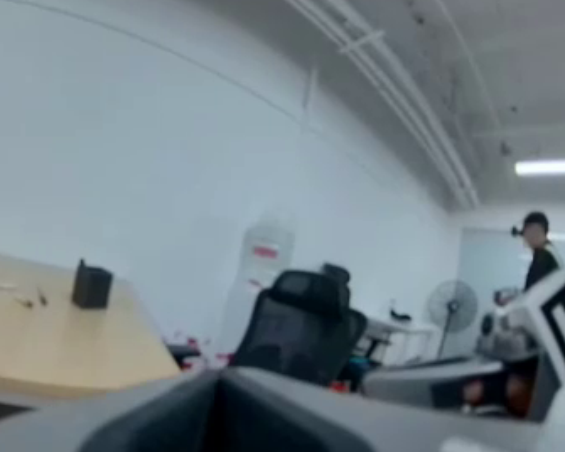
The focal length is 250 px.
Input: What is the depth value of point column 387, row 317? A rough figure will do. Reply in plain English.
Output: Close to 2.9 metres.
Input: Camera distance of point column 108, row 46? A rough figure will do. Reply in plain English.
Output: 1.0 metres.
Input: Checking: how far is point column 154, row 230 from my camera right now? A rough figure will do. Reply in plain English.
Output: The depth is 1.2 metres.
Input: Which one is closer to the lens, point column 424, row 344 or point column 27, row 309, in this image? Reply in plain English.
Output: Point column 27, row 309 is closer to the camera.
